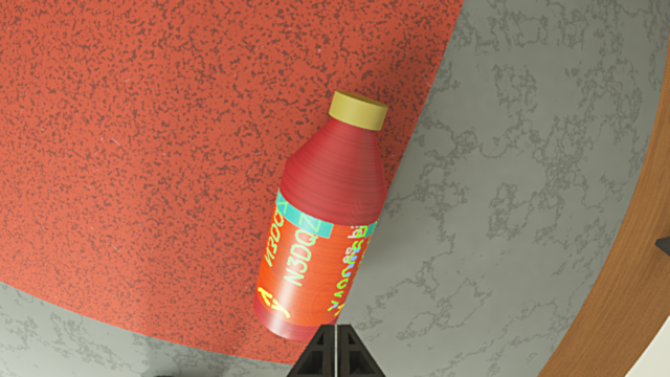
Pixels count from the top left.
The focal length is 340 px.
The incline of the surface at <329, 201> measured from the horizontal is 15°.
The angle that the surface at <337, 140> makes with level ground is 45°.
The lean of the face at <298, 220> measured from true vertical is 51°.
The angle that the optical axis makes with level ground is 64°.
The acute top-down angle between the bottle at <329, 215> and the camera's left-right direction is 73°.
